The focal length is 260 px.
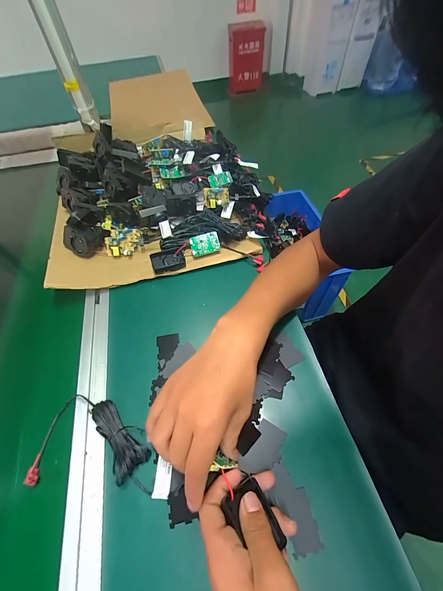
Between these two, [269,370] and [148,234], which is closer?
[269,370]

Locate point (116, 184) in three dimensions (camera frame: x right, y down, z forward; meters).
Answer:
(-0.206, -0.218, 0.509)

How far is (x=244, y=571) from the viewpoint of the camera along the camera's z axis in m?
0.198

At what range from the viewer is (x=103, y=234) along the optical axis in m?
0.495

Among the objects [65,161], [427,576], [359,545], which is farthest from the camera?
[427,576]

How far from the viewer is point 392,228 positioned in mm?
272

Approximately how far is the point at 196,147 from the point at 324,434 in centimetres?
58.2

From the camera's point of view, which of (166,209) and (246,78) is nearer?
(166,209)

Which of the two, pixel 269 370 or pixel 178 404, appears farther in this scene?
pixel 269 370

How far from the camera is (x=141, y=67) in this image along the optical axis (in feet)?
3.184

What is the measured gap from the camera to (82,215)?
1.565 feet

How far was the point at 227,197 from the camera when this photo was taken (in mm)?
517

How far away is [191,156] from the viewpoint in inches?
22.72

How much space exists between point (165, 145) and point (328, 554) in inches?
28.80

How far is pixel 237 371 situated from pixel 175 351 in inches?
5.65

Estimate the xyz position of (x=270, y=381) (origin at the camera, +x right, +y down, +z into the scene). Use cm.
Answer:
(6.8, 11.8, 35.6)

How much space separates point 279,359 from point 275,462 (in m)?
0.128

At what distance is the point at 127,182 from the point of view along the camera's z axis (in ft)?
1.731

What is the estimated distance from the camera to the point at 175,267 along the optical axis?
462 mm

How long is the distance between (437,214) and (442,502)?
0.325 meters

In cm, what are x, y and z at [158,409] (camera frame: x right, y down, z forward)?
(-6.7, 12.0, 27.2)

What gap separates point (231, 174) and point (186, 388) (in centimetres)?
46.5

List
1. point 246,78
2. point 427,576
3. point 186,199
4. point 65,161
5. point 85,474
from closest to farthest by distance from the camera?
point 85,474
point 186,199
point 65,161
point 427,576
point 246,78
